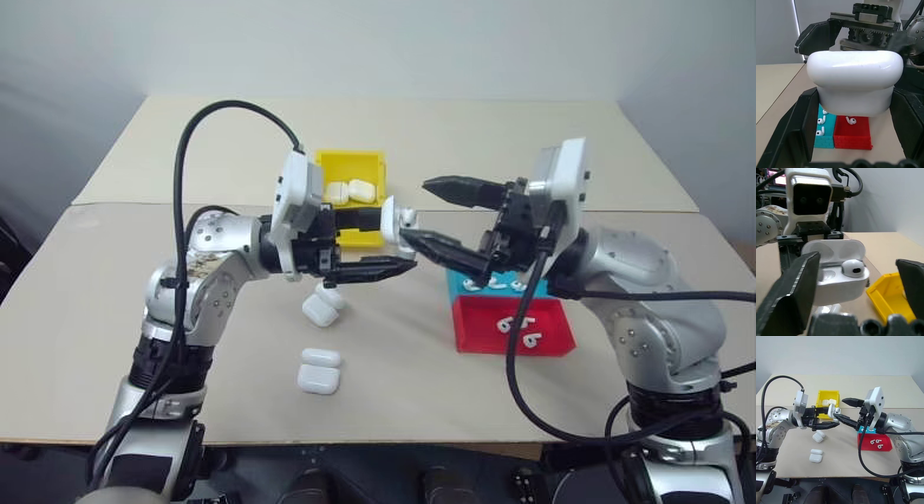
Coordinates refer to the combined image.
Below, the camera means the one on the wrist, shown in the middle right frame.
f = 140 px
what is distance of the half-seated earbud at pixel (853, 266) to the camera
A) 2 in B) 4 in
B
